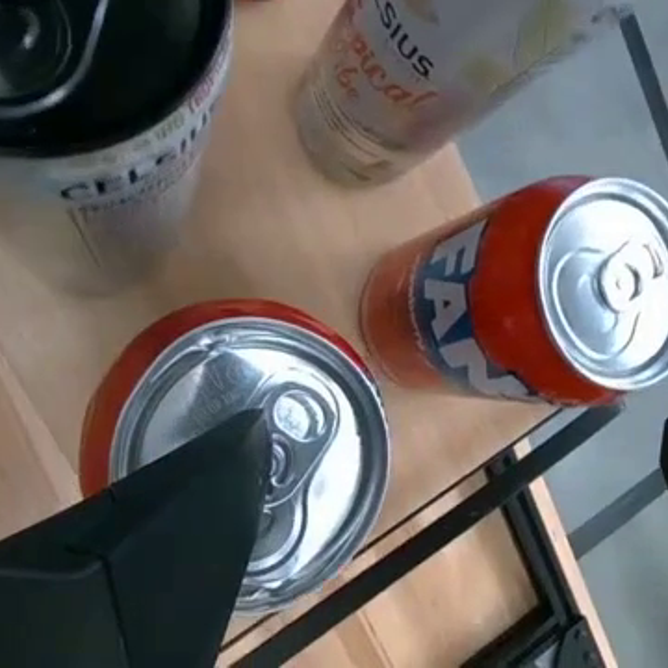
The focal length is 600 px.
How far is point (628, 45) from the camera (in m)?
1.681
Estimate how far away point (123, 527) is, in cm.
6.4
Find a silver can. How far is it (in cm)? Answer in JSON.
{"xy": [422, 62], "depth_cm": 15.7}
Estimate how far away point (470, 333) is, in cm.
16.6
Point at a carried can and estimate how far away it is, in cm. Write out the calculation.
Location: (533, 305)
Opposite edges: (530, 186), (530, 399)
Apparent size = 399 - 186 = 213 px
True size ≈ 5.7 cm
Distance from the camera = focal length · true size / apparent size = 600 · 5.7 / 213 = 16.1 cm
